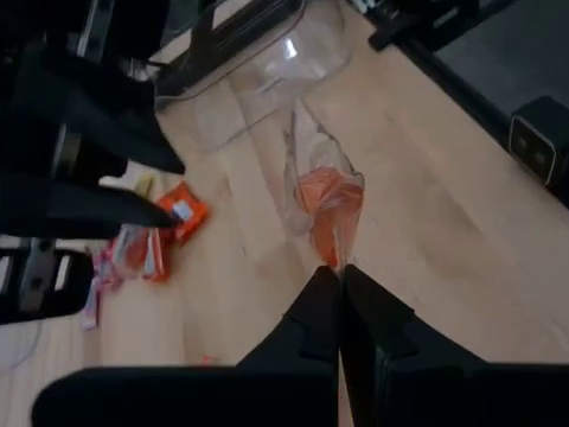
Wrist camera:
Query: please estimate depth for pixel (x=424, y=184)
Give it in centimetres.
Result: 32.8cm.
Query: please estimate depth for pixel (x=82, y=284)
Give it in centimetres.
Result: 22.0cm.
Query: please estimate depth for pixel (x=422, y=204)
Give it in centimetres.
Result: 32.0cm.
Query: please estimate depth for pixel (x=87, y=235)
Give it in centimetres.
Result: 19.6cm.
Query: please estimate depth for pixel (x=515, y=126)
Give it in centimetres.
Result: 26.5cm.
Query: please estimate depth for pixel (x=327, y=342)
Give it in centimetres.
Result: 6.4cm.
